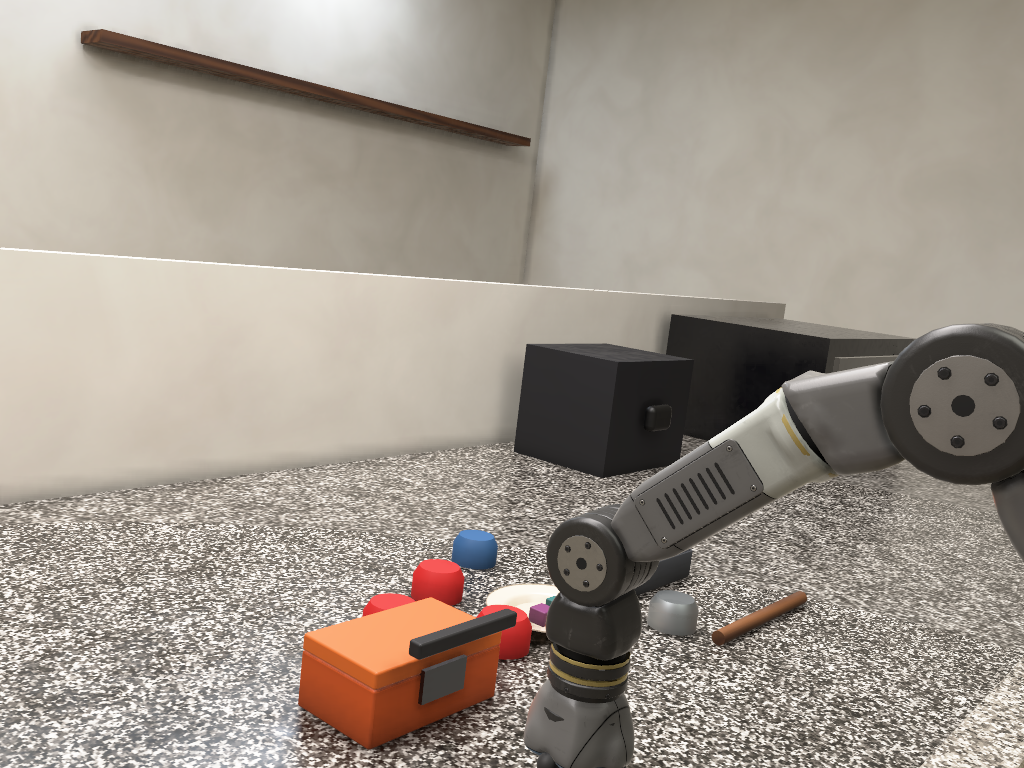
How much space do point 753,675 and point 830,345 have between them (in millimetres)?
1501

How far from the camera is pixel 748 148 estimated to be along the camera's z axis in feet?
14.406

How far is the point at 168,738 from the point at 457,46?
13.755 ft

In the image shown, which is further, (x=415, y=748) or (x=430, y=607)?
(x=430, y=607)

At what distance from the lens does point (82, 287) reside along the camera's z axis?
150.5 cm

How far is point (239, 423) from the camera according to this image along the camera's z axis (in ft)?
5.819

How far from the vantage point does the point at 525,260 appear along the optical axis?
526.3 cm

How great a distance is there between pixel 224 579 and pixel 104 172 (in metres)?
2.597

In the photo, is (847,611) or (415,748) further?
(847,611)

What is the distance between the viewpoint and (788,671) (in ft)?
3.919

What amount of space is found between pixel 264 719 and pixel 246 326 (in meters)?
0.952

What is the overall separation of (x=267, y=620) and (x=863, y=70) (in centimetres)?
374.8

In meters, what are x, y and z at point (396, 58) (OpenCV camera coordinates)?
(-0.521, -1.469, 4.326)

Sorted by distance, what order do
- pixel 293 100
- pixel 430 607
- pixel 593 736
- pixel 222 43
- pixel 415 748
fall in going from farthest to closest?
pixel 293 100 → pixel 222 43 → pixel 430 607 → pixel 415 748 → pixel 593 736

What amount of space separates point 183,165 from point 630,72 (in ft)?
7.498

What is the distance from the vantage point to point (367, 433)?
202.1 cm

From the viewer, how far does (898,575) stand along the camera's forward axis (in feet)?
5.421

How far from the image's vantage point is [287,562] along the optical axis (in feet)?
4.490

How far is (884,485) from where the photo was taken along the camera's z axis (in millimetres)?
2397

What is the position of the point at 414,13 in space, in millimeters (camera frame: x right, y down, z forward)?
(-443, -1685, 4358)

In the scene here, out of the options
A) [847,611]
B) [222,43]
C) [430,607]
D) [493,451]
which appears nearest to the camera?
[430,607]

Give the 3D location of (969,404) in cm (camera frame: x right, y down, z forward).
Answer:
(24.8, 1.1, 52.0)

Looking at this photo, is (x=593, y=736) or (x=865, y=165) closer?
(x=593, y=736)
